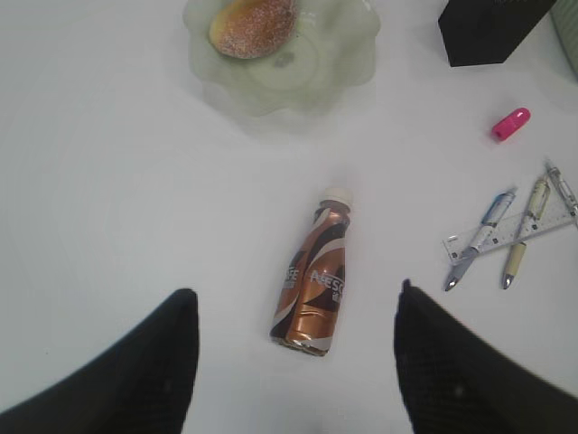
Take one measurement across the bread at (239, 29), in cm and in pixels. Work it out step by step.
True span ≈ 9.3 cm
Edges: (209, 29), (292, 29)
Span in the image = 292 - 209 = 83 px
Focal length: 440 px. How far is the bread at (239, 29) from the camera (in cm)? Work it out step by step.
Depth = focal length · true span / span in the image = 440 · 9.3 / 83 = 49.3 cm
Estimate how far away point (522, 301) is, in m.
0.473
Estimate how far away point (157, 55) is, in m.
0.530
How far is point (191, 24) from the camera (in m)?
0.489
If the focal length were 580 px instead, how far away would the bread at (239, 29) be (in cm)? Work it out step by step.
Depth = focal length · true span / span in the image = 580 · 9.3 / 83 = 65.0 cm
